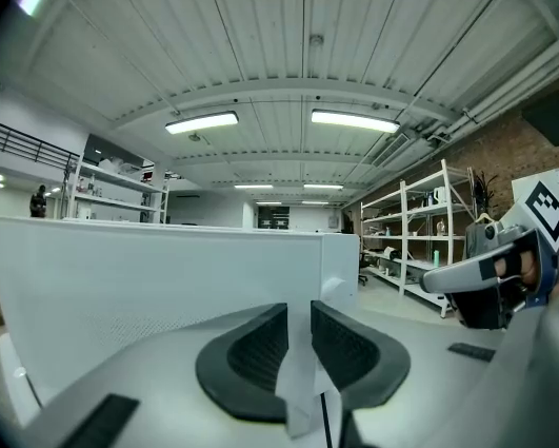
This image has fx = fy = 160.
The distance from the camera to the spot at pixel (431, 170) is 213 cm.
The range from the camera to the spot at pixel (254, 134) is 288 cm.
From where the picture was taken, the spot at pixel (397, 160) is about 268 cm away.
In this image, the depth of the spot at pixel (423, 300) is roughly 175 cm.
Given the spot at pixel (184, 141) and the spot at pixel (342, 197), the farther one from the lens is the spot at pixel (342, 197).
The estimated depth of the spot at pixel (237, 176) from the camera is 454 cm.
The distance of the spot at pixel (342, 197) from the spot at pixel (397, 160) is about 188 cm.
